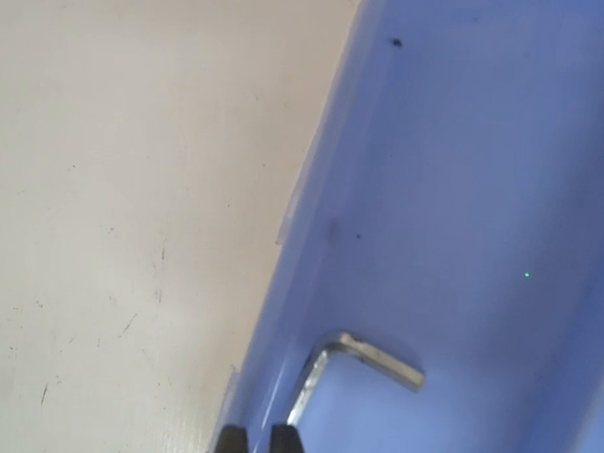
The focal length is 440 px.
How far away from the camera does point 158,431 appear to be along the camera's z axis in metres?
0.257

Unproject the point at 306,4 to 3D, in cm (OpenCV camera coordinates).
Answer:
(0.1, -10.5, 21.9)

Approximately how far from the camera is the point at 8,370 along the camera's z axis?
0.929ft

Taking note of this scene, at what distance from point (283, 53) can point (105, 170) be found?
0.125 metres

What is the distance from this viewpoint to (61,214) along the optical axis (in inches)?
10.39

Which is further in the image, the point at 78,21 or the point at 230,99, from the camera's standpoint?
the point at 78,21

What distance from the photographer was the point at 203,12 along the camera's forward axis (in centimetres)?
23.2

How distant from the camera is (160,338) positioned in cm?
25.2

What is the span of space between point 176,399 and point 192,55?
182mm

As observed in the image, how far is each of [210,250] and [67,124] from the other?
12.1 centimetres

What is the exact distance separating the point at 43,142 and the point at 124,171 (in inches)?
2.57

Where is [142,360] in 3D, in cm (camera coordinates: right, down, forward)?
(-9.5, 7.4, 25.6)

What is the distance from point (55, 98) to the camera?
0.260 metres

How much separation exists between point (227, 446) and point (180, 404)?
183mm

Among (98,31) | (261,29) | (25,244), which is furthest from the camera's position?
(25,244)

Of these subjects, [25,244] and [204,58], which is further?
[25,244]

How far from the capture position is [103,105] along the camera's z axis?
252mm

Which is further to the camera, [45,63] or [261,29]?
[45,63]

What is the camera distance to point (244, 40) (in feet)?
0.748

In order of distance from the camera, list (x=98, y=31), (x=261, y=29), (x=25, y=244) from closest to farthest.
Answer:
(x=261, y=29) < (x=98, y=31) < (x=25, y=244)

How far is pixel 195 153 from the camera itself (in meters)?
0.239

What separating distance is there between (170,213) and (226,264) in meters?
0.043

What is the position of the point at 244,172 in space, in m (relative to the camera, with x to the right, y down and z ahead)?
(-0.032, -0.027, 0.233)
